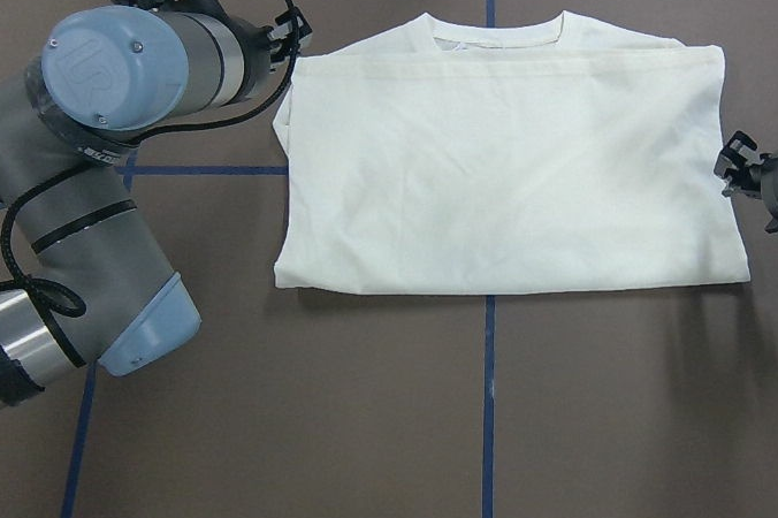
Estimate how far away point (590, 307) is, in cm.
84.8
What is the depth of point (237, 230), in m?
0.869
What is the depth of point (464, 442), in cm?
79.2
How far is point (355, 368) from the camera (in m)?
0.821
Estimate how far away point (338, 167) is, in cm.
87.3
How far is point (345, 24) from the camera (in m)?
0.973
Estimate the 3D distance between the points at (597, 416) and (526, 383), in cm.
7.9
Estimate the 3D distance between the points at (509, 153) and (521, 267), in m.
0.139
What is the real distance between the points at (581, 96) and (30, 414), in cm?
66.9
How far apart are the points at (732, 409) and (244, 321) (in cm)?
50.8
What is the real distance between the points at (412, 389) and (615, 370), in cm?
20.7
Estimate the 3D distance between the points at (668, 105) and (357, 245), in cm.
37.6
